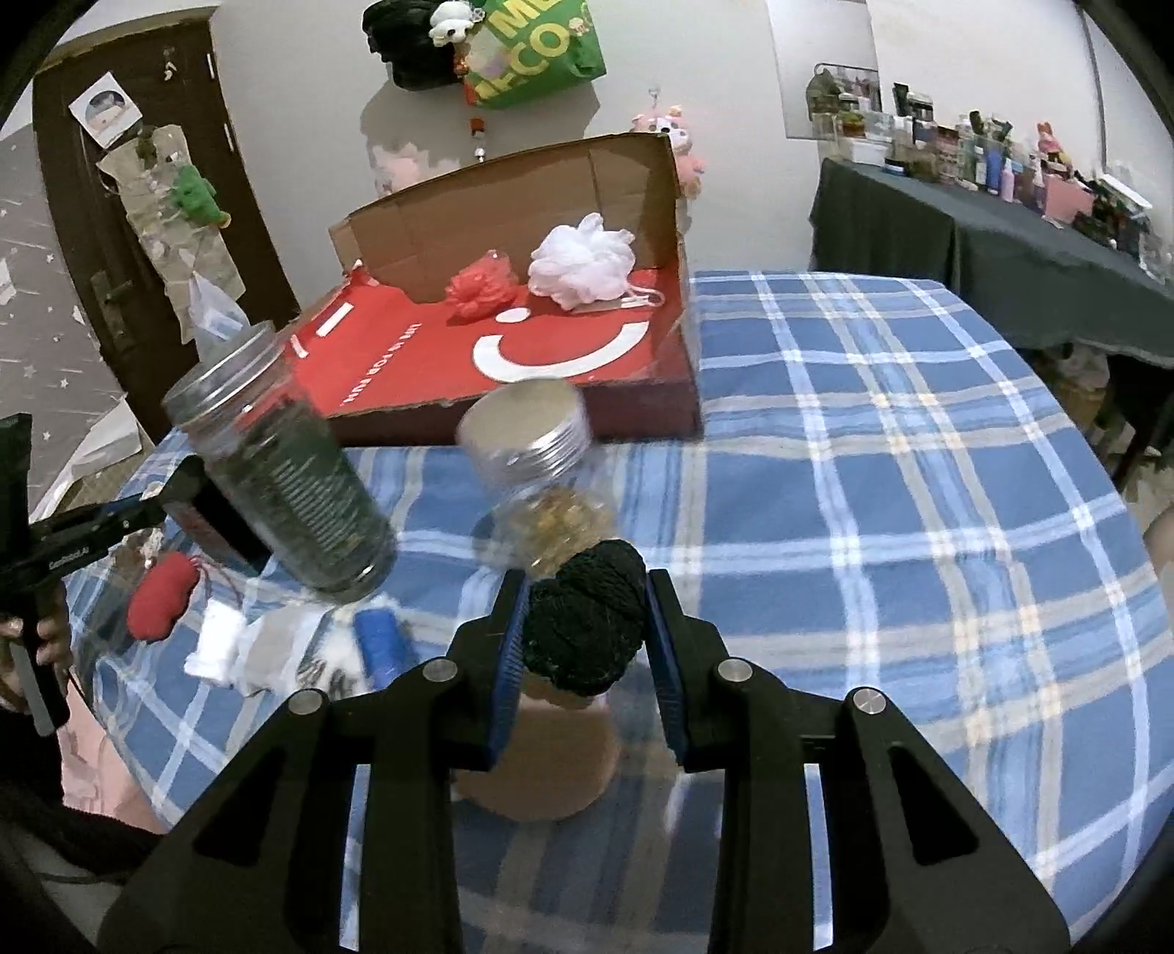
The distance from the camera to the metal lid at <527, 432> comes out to 0.131 metres.
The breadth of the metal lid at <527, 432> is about 0.039 metres.
